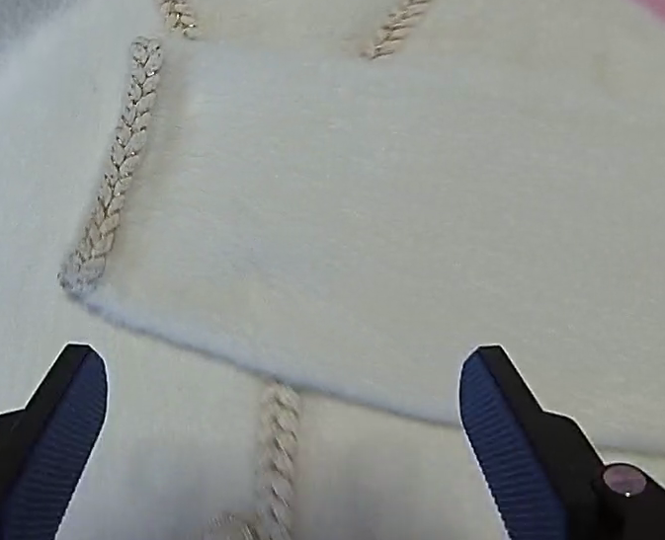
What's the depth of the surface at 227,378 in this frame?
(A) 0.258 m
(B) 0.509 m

(A)

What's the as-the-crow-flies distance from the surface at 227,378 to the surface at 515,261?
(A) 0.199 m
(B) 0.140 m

(B)

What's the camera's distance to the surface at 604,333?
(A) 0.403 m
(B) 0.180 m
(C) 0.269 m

(C)

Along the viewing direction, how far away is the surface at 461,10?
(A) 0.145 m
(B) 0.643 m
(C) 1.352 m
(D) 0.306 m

(D)

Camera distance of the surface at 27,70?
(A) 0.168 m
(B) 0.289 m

(B)

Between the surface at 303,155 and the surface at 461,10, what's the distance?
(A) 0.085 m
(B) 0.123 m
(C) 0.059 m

(B)

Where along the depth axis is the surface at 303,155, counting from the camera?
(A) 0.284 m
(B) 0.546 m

(A)

